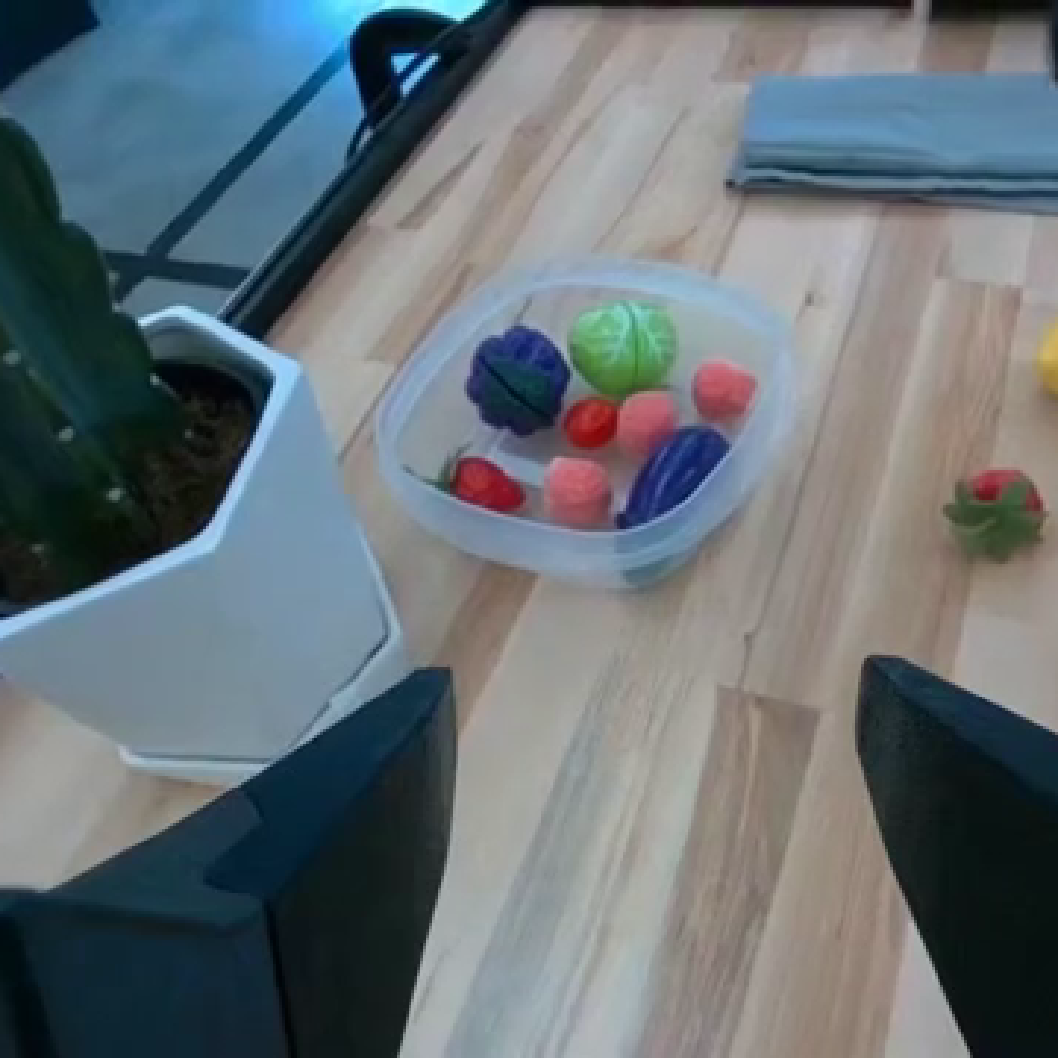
If a push sent the strawberry near 997,512 sliding toward the purple eggplant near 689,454, which direction would it head from the camera's viewpoint, right or left? left
Reading across the image the way English is read, which one comes earlier, the strawberry near 997,512 or the purple eggplant? the purple eggplant
